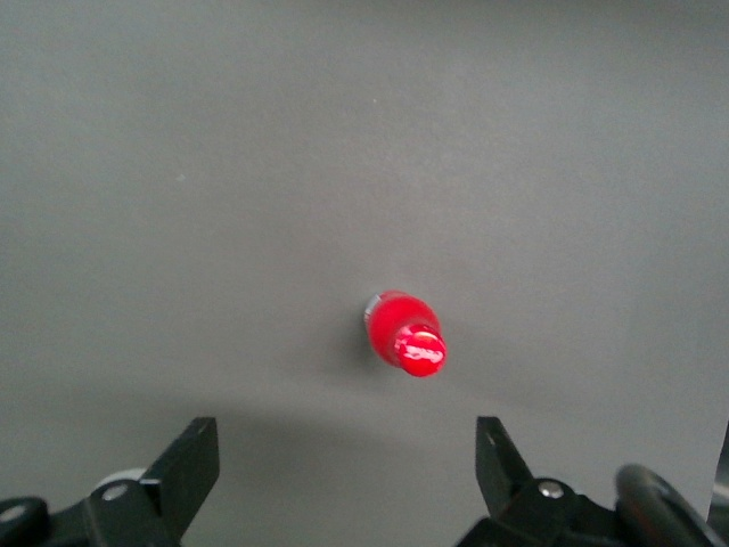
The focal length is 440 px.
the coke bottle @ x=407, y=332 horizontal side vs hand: right
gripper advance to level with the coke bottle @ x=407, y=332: 9.5 centimeters
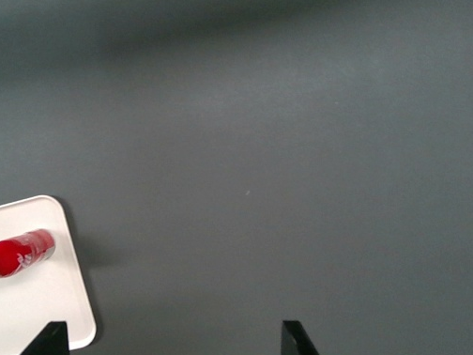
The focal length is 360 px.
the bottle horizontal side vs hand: left
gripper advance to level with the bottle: 31.4 centimeters
